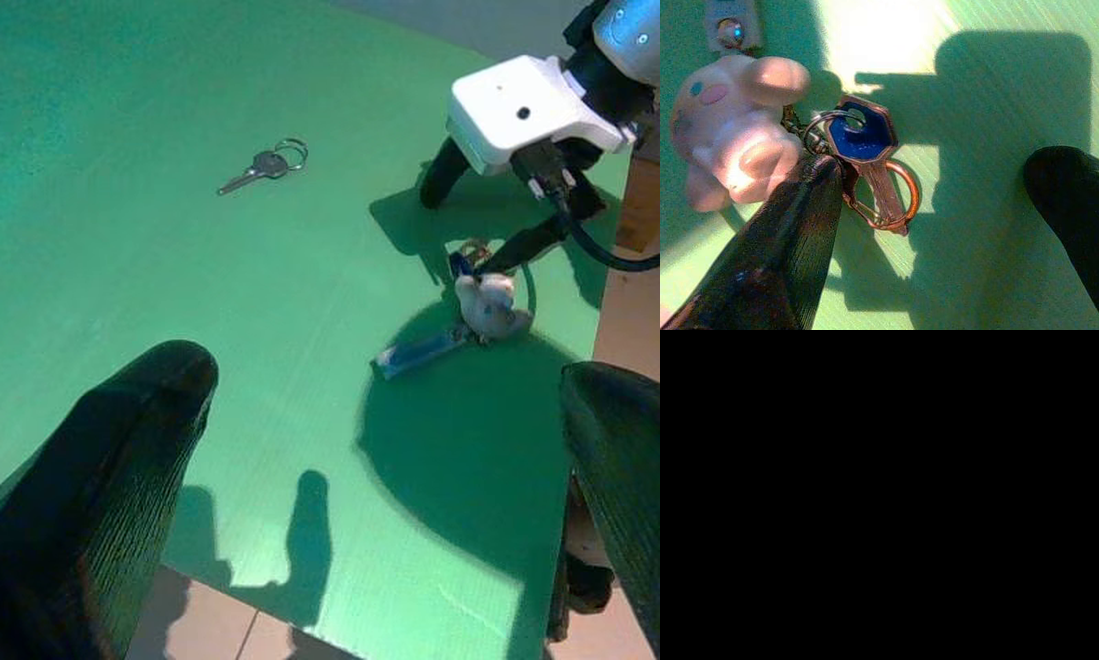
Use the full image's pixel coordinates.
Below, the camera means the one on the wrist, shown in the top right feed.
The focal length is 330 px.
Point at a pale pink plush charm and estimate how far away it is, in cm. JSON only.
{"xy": [729, 125], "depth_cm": 7.8}
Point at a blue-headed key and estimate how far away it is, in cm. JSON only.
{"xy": [862, 139], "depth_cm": 10.0}
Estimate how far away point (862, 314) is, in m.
0.120
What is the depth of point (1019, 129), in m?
0.102
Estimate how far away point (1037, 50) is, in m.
0.099
